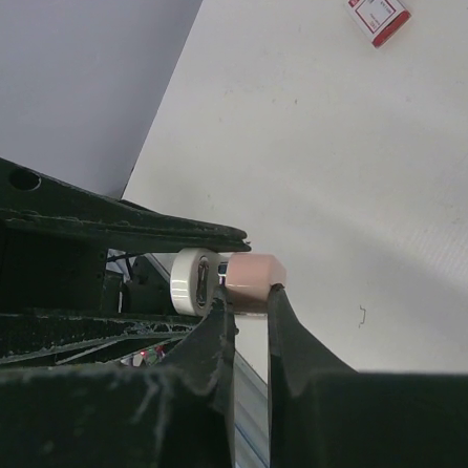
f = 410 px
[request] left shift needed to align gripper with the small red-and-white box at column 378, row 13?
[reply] No.
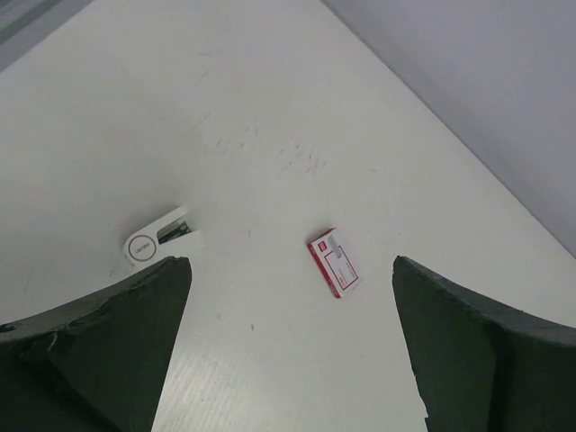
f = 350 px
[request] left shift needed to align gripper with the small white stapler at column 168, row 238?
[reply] Yes.
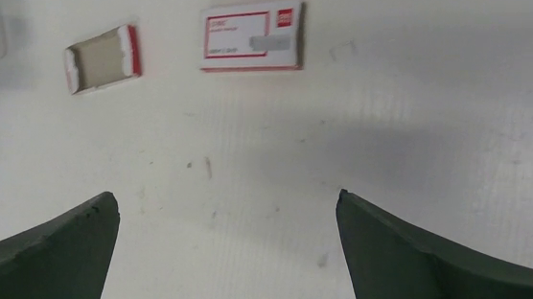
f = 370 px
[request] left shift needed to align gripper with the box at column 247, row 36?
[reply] No.
